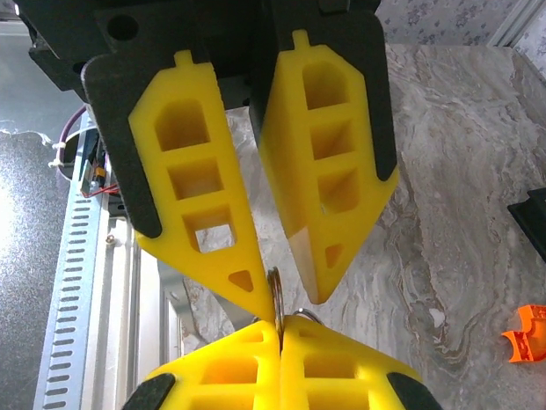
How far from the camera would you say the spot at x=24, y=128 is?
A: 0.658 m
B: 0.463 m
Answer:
B
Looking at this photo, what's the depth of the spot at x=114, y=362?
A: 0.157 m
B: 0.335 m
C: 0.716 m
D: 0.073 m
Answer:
B
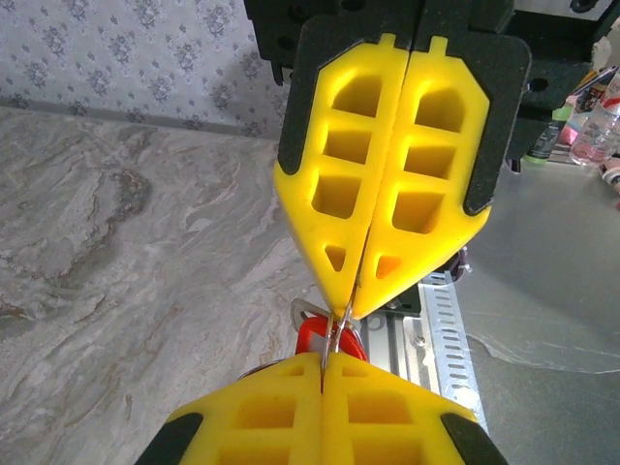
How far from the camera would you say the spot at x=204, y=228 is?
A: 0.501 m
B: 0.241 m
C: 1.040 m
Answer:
A
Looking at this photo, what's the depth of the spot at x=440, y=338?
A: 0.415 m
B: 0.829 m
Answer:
A
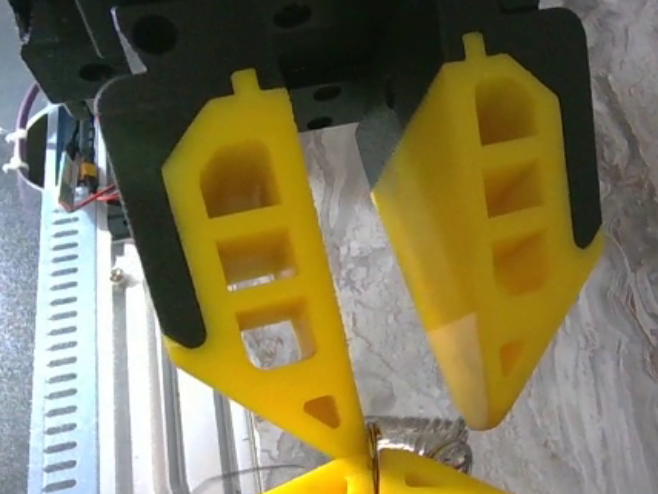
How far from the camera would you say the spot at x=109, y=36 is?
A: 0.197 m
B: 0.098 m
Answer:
B
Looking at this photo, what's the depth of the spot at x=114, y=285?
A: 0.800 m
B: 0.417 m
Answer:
B
